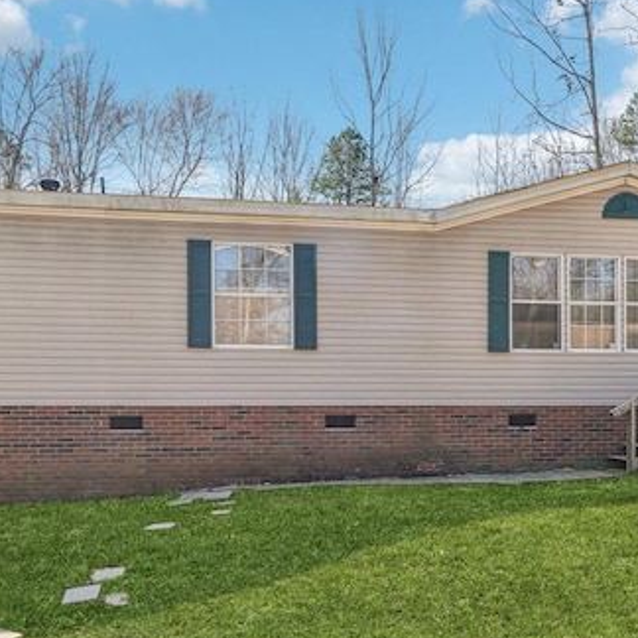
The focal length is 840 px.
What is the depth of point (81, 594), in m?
5.938
